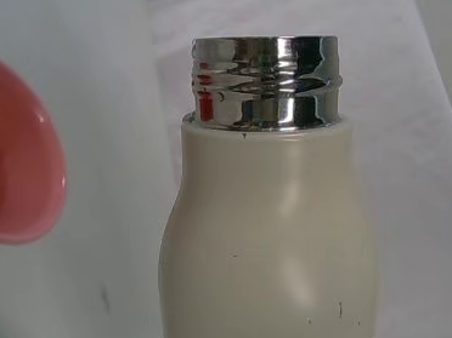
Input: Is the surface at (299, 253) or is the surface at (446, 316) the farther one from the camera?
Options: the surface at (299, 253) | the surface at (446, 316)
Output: the surface at (446, 316)
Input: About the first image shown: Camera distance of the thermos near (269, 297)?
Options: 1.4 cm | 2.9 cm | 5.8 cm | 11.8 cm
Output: 11.8 cm
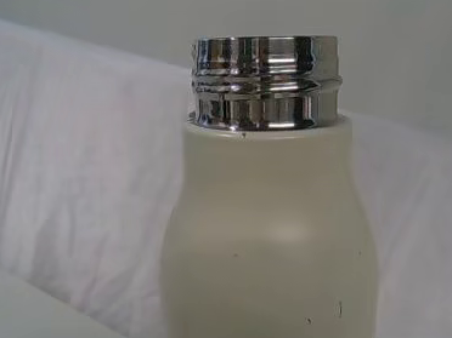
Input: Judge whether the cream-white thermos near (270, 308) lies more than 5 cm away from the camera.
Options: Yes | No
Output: Yes
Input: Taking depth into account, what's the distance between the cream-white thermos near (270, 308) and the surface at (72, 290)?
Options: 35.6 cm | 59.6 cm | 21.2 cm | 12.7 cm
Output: 59.6 cm
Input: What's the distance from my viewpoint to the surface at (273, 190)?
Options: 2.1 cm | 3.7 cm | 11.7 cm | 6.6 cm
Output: 11.7 cm
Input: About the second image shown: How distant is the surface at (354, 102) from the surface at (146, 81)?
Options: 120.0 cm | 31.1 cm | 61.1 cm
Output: 31.1 cm
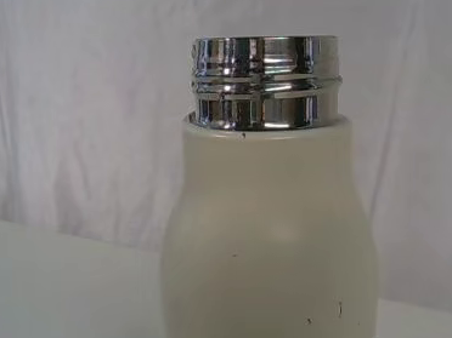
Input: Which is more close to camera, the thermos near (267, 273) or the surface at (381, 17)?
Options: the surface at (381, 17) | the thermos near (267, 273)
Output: the thermos near (267, 273)
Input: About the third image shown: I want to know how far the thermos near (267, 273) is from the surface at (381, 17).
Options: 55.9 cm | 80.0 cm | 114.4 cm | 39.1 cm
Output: 39.1 cm
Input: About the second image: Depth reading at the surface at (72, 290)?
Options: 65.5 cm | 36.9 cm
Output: 65.5 cm
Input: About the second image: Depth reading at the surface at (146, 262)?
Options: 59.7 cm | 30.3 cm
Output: 59.7 cm
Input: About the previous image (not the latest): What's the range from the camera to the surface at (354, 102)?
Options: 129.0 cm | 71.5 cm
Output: 71.5 cm
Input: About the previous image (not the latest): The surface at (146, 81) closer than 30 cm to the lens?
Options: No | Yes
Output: No
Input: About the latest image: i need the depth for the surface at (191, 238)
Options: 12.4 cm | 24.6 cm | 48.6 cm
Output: 12.4 cm
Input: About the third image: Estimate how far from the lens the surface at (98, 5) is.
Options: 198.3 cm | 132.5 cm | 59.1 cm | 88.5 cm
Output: 59.1 cm
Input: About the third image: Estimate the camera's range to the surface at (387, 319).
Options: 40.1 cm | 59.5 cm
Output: 40.1 cm
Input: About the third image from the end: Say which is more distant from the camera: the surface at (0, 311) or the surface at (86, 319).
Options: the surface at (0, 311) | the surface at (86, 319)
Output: the surface at (86, 319)
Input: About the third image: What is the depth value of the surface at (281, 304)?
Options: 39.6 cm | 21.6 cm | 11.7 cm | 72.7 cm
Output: 11.7 cm
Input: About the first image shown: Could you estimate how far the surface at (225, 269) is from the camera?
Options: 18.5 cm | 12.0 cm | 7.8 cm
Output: 12.0 cm
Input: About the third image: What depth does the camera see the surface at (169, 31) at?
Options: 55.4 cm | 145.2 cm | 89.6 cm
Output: 55.4 cm
